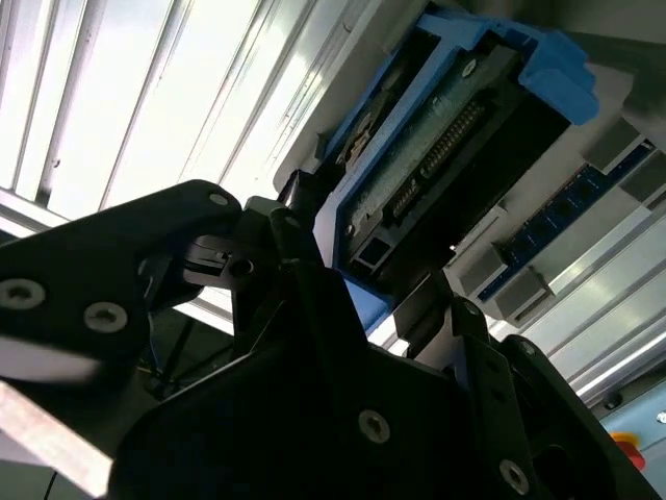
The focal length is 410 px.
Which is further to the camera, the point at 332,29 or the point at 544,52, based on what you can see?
the point at 332,29

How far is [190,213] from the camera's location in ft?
0.311

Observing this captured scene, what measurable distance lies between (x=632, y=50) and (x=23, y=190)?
342mm

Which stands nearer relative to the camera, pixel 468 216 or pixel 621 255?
pixel 468 216

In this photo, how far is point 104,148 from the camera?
0.265 meters

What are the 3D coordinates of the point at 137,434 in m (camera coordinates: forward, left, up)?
(0.055, 0.026, -0.025)

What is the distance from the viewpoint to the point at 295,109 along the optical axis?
24.8 cm

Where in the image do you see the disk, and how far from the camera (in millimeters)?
[437,146], 104 millimeters

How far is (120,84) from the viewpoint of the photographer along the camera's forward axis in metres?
0.244

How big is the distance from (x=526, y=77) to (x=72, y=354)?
0.097 meters

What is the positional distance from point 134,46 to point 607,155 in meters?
0.275

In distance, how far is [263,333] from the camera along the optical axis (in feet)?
0.294

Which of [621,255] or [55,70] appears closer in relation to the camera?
[55,70]

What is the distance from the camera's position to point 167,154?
266 mm

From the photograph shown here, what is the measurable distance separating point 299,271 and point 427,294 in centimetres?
5.2

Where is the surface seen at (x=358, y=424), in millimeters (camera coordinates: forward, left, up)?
(63, -4, -27)

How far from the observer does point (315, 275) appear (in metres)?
0.092

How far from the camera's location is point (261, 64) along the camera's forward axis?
235mm
